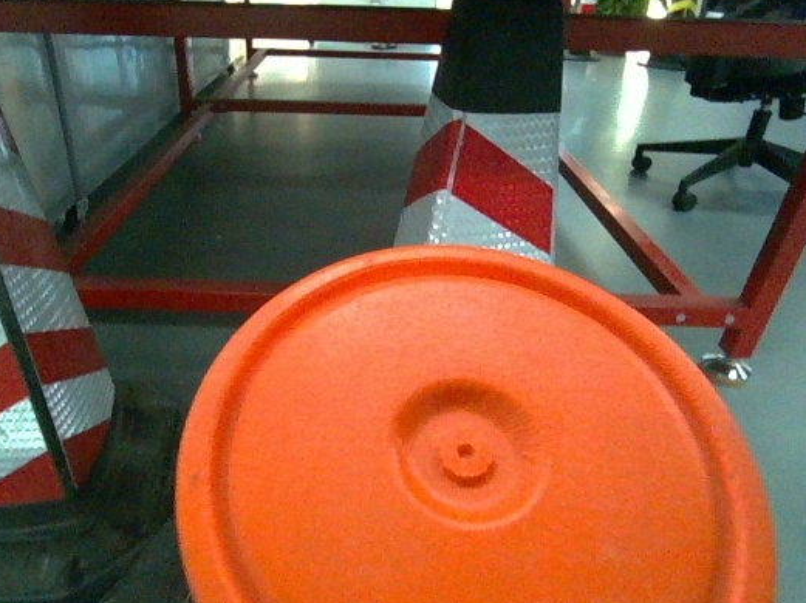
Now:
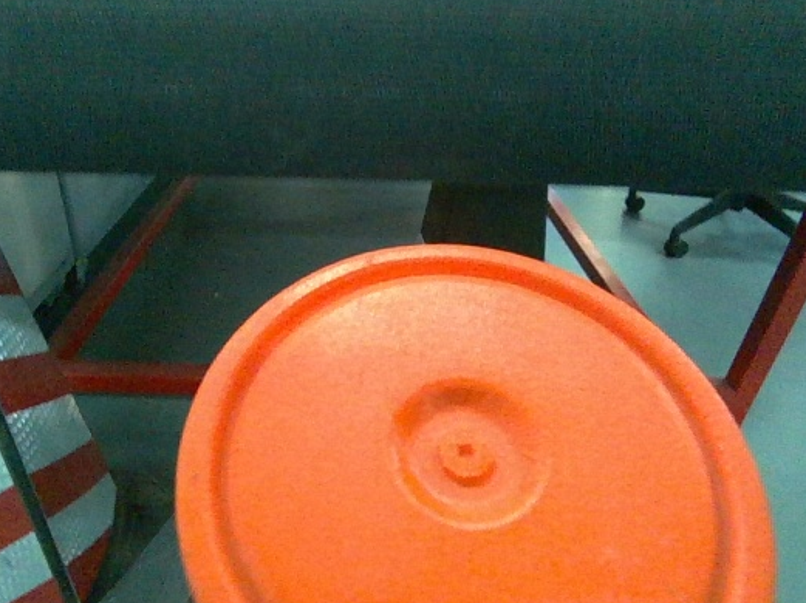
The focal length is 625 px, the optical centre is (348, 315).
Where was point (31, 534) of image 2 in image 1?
[26, 400]
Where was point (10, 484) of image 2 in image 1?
[4, 342]
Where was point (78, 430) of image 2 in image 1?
[76, 313]
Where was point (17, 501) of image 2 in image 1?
[12, 362]
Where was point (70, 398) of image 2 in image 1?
[68, 277]
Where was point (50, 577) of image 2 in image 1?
[44, 450]
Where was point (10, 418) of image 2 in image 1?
[4, 269]
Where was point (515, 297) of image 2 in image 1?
moved
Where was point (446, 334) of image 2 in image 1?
moved
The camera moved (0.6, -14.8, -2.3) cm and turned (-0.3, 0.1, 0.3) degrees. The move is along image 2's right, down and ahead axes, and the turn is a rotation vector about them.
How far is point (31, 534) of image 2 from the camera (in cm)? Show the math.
Same point in image 1: (26, 400)
Lens distortion: small
Corrected for the turn = (26, 400) rotated by (0.3, -0.1, -0.3) degrees = (25, 398)
Shift in y = 398 - 534 = -136 px
Pixels from centre = 398 - 315 = 83 px
Depth = (focal length * move down - pixels from centre * move ahead) / shift = (625 * (-14.8) - 83 * (-2.3)) / (-136) = (-9250 - (-190.9)) / (-136) = -9059.1 / (-136) = 66.6 cm
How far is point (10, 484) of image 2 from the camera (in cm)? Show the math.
Same point in image 1: (4, 342)
Lens distortion: small
Corrected for the turn = (4, 342) rotated by (0.3, -0.1, -0.3) degrees = (3, 341)
Shift in y = 341 - 484 = -143 px
Pixels from centre = 341 - 315 = 26 px
Depth = (focal length * move down - pixels from centre * move ahead) / shift = (625 * (-14.8) - 26 * (-2.3)) / (-143) = (-9250 - (-59.8)) / (-143) = -9190.2 / (-143) = 64.3 cm
